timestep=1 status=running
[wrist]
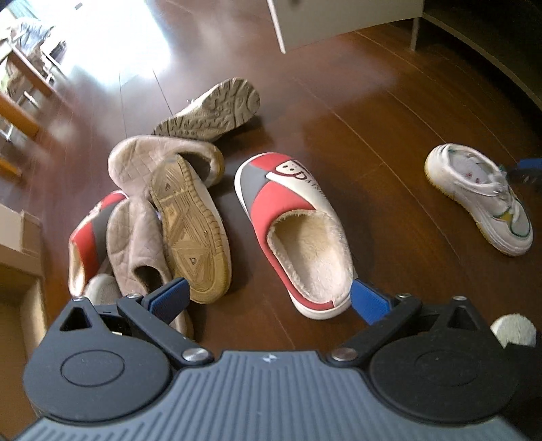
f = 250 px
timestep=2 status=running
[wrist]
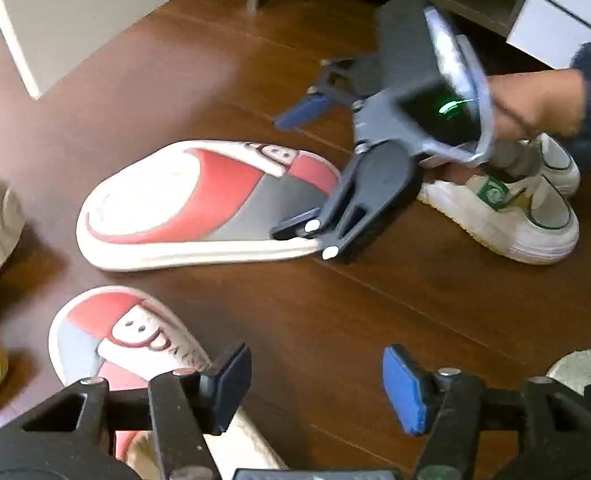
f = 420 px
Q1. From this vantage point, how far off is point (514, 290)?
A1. ~40.1cm.

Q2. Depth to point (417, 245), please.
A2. ~42.7cm.

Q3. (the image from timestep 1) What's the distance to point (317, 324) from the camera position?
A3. ~32.1cm.

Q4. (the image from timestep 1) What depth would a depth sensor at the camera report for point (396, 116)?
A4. ~39.6cm.

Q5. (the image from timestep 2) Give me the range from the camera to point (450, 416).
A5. ~7.7cm.

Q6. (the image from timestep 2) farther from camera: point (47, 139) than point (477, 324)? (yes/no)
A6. Yes.

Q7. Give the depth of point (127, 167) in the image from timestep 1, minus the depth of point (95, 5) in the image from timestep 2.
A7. 7.4cm.

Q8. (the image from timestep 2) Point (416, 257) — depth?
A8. ~42.0cm.

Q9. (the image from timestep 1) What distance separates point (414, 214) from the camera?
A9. ~33.7cm.

